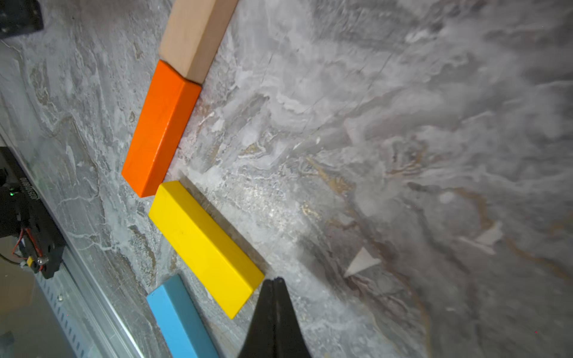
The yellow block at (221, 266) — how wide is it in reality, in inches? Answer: The yellow block at (221, 266) is roughly 1.3 inches across.
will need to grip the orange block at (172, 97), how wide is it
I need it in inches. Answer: Side to side, the width of the orange block at (172, 97) is about 1.2 inches.
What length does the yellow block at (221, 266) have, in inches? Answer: Measured along its longest side, the yellow block at (221, 266) is about 3.5 inches.
